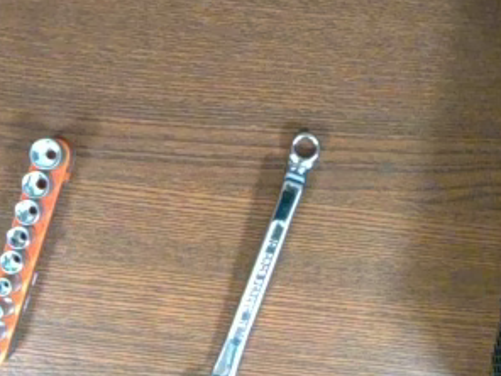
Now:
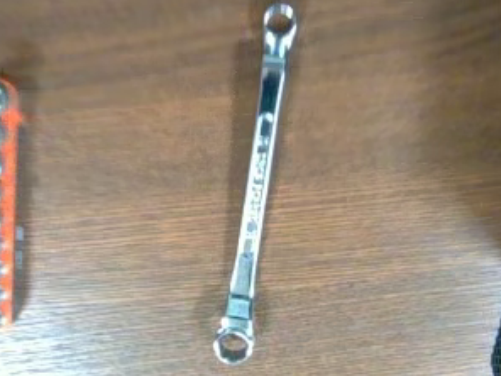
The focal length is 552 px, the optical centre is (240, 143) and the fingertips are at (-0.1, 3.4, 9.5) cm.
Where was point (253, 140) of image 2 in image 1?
[263, 241]
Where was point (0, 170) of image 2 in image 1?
[38, 218]
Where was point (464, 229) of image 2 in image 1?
[426, 357]
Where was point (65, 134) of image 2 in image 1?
[99, 199]
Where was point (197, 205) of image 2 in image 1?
[199, 287]
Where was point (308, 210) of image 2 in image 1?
[295, 312]
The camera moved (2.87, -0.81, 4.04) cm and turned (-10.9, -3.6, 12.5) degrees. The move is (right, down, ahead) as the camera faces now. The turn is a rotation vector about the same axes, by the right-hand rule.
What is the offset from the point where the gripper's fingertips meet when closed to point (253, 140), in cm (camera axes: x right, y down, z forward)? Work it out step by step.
Same point in image 1: (263, 241)
Lens distortion: small
Corrected for the turn = (263, 241) rotated by (10.9, 3.6, -12.5) degrees = (306, 125)
Parallax in x = 306 − 253 = 53 px
Pixels from centre = 306 − 240 = 66 px
Depth = (focal length × move right − pixels from centre × move ahead) / parallax = (552 × 2.87 − 66 × 4.04) / 53 = (1584.24 − 266.64) / 53 = 1317.6 / 53 = 24.9 cm
Right of the camera = (x − centre x) × depth / focal length = (253 − 240) × 24.9 / 552 = 0.6 cm
Down from the camera = (y − centre y) × depth / focal length = (140 − 143) × 24.9 / 552 = -0.1 cm
From the fingertips = (right, down, depth) − fingertips = (0.6, -0.1, 24.9) − (-0.1, 3.4, 9.5) = (0.7, -3.5, 15.4) cm
Would closing now pinch that exact spot? no
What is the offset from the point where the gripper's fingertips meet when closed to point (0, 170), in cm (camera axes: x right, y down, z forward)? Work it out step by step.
Same point in image 1: (38, 218)
Lens distortion: small
Corrected for the turn = (38, 218) rotated by (10.9, 3.6, -12.5) degrees = (88, 150)
Parallax in x = 88 − 0 = 88 px
Pixels from centre = 88 − 240 = -152 px
Depth = (focal length × move right − pixels from centre × move ahead) / parallax = (552 × 2.87 − (-152) × 4.04) / 88 = (1584.24 − (-614.08)) / 88 = 2198.32 / 88 = 25.0 cm
Right of the camera = (x − centre x) × depth / focal length = (0 − 240) × 25.0 / 552 = -10.9 cm
Down from the camera = (y − centre y) × depth / focal length = (170 − 143) × 25.0 / 552 = 1.2 cm
From the fingertips = (right, down, depth) − fingertips = (-10.9, 1.2, 25.0) − (-0.1, 3.4, 9.5) = (-10.8, -2.2, 15.5) cm
Would closing now pinch that exact spot? no
